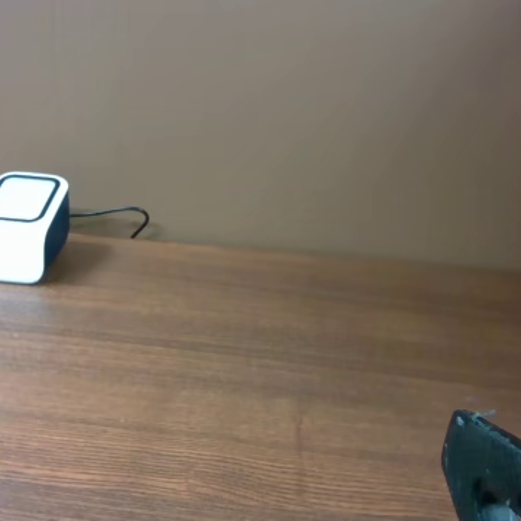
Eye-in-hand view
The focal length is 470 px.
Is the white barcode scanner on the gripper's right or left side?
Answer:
left
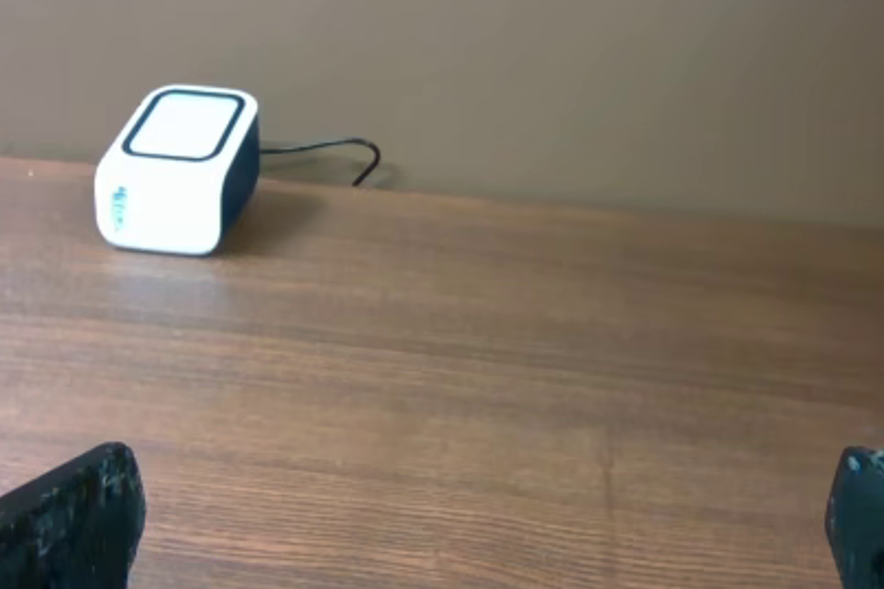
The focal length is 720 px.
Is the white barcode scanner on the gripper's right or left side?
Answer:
left
